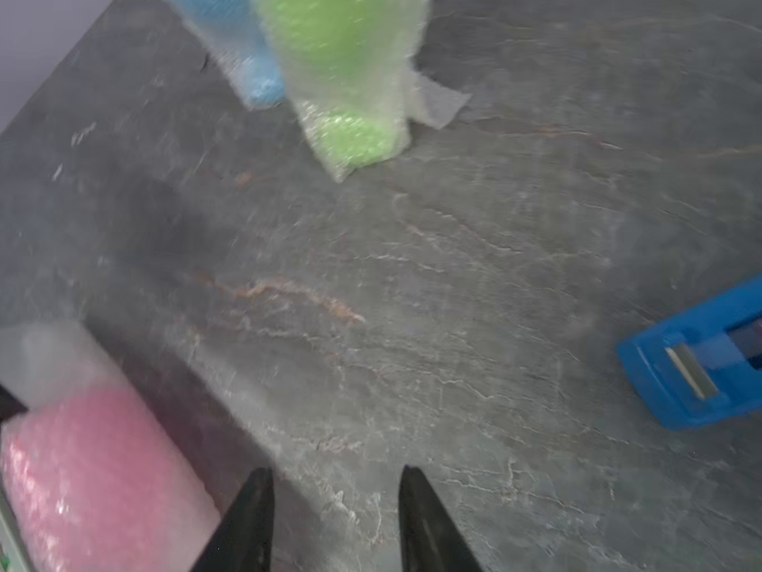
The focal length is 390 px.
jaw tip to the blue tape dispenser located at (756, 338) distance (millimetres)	239
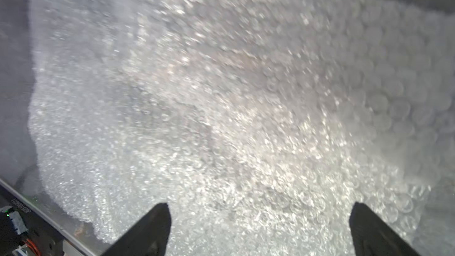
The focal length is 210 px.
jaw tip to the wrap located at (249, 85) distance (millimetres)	91
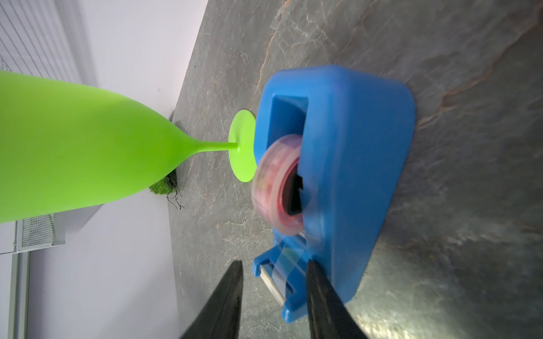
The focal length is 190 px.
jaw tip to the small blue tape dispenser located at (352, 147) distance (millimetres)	69
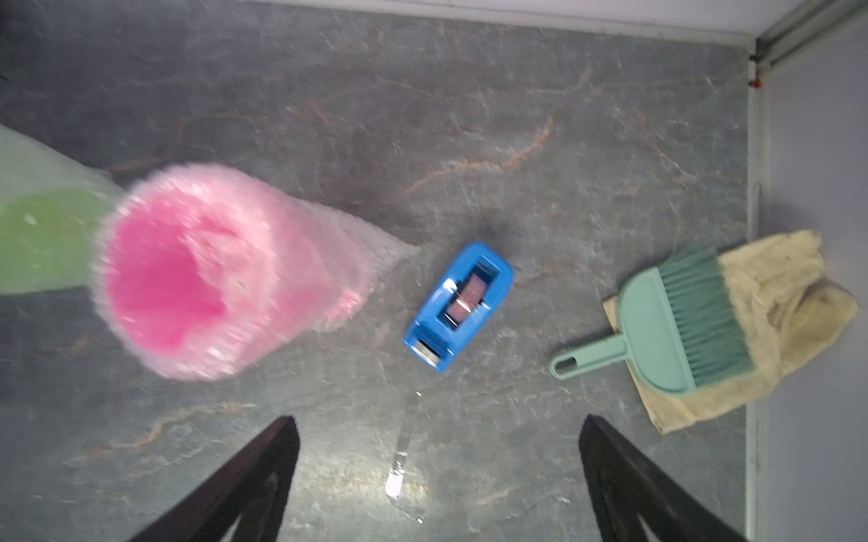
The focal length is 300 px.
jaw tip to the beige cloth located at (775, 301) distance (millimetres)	417
